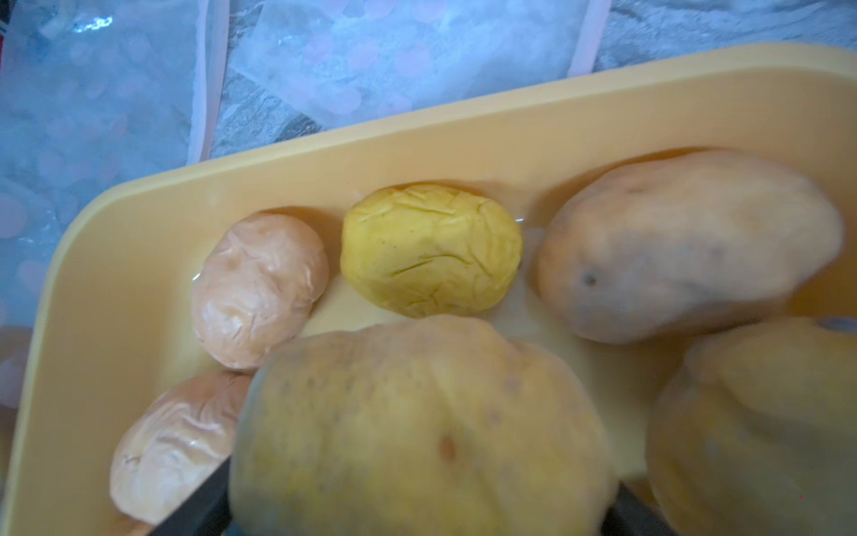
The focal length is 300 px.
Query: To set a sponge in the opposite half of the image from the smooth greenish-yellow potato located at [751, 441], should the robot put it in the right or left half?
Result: left
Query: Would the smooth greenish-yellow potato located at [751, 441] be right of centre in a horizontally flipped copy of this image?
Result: no
